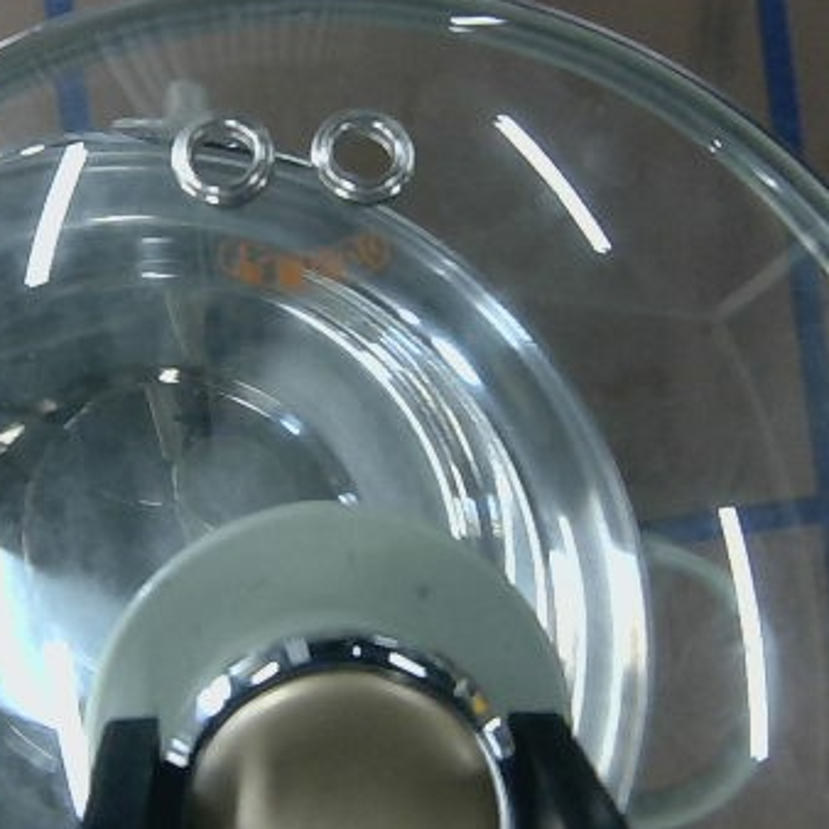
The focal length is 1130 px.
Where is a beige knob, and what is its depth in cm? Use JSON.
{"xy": [347, 810], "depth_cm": 13.6}
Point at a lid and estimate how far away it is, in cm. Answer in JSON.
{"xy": [418, 253], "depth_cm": 25.1}
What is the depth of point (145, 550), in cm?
28.6
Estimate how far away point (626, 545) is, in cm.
26.7
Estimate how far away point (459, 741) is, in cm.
13.7
